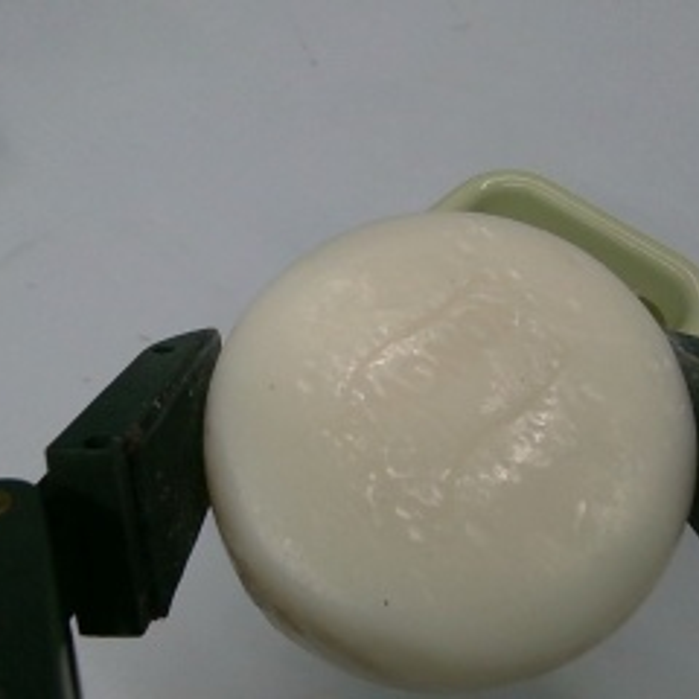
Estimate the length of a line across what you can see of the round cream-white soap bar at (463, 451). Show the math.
True size: about 5.8 cm
Edge pixels: (208, 451), (694, 451)
Apparent size = 694 - 208 = 486 px
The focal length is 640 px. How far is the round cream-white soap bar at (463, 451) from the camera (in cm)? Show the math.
Distance from the camera = focal length * true size / apparent size = 640 * 5.8 / 486 = 7.6 cm
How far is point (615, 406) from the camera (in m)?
0.07
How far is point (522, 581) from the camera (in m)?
0.07
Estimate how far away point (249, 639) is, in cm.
15.9
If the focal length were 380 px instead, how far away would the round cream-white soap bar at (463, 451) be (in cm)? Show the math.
Distance from the camera = focal length * true size / apparent size = 380 * 5.8 / 486 = 4.5 cm
